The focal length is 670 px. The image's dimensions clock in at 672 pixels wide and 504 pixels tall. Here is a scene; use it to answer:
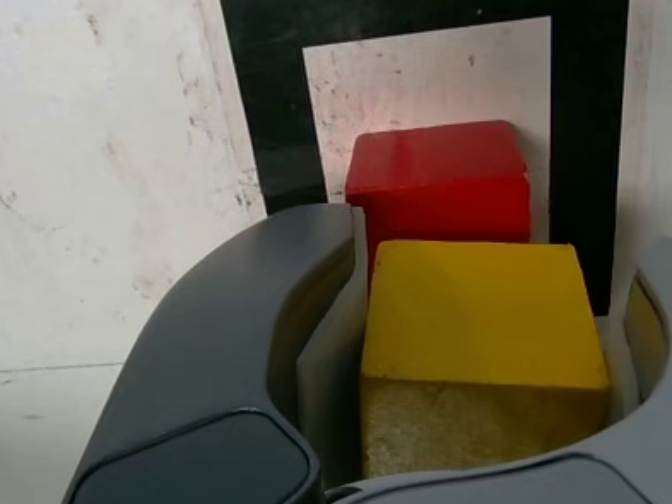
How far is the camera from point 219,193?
187 mm

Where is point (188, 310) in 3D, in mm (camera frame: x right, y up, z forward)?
(-21, -8, 94)

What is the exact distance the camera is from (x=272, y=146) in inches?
7.05

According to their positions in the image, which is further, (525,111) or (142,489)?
(525,111)

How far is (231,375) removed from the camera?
8.1 centimetres

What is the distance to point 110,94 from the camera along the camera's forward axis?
17.6 cm

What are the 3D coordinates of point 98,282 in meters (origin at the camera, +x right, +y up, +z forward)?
(-0.072, -0.010, 0.203)

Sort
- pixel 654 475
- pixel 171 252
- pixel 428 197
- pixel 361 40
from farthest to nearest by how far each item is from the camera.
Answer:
pixel 171 252
pixel 361 40
pixel 428 197
pixel 654 475

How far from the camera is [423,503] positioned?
0.061 meters

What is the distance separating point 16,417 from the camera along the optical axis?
231 mm

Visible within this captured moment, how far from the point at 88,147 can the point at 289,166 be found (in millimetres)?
55

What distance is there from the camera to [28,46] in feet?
0.564

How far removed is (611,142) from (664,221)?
29 millimetres

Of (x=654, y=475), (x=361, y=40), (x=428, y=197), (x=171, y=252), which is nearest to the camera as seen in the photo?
(x=654, y=475)

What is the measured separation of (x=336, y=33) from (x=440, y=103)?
1.22 inches

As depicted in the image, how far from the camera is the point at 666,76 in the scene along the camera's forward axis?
164 mm

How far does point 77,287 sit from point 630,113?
6.43 inches

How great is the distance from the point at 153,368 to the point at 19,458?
0.193 m

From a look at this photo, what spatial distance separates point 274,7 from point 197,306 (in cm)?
9.6

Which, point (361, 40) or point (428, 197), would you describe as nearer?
point (428, 197)

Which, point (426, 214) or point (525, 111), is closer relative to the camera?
point (426, 214)

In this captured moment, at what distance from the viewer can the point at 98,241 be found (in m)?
0.196

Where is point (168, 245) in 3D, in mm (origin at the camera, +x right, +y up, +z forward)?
(-49, 2, 195)
